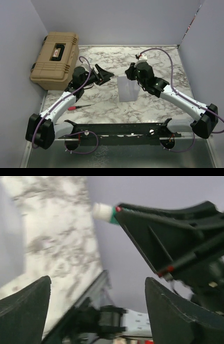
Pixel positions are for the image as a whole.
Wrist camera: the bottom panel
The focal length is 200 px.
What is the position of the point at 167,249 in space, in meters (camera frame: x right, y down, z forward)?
(0.062, -0.012, 0.230)

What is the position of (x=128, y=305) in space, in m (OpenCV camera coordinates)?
(0.072, 0.204, 0.911)

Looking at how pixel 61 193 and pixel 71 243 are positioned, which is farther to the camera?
pixel 71 243

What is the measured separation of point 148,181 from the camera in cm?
71.2

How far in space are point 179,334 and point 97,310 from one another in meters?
0.54

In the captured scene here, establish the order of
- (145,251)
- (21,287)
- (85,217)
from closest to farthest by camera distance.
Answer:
(145,251)
(21,287)
(85,217)

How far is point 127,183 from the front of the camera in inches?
28.83

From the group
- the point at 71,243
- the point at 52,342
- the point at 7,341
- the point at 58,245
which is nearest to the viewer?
the point at 7,341

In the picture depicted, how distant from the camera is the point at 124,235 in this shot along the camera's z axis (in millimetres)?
807

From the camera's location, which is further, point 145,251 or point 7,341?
point 145,251

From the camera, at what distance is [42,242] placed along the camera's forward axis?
482mm

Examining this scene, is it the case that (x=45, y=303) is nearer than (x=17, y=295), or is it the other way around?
(x=17, y=295)

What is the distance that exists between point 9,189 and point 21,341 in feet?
1.24

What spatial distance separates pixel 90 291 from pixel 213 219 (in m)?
0.56

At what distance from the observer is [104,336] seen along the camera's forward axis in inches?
21.96

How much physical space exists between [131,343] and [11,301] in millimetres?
1085

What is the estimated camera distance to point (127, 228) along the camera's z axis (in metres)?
0.22

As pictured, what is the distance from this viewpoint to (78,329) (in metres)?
0.60

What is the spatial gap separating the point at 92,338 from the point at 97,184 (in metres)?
0.55

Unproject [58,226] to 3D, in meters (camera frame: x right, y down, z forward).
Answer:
(-0.147, -0.094, 0.556)

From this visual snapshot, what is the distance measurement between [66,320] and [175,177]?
57.6cm

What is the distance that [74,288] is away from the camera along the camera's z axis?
616 mm

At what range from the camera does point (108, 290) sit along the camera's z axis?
89.2 centimetres
